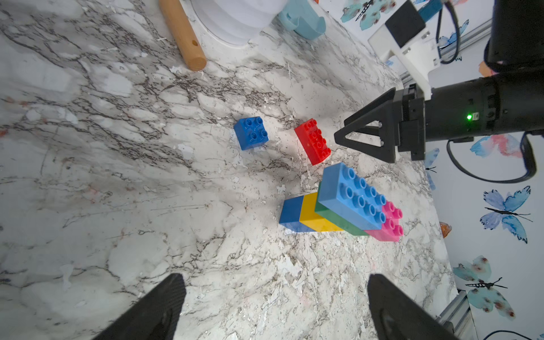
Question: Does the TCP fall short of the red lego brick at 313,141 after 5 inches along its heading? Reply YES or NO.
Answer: YES

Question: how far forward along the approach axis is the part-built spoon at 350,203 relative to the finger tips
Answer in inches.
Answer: 2.5

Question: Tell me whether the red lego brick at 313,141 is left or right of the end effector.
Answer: right

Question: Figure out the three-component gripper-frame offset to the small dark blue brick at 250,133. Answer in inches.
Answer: 1.1 to the left, then 1.0 up, then 6.2 forward

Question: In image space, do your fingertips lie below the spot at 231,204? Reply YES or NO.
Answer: YES

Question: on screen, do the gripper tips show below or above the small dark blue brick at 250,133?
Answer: below

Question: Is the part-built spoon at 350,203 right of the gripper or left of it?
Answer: right

